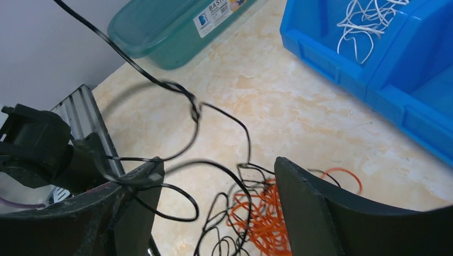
> Of right or left, which half of the picture contains the part of the blue bin at <401, 82>?
right
> Suppose the picture is shown in a mirror. Does the blue bin at <401, 82> then appear on the right?
no
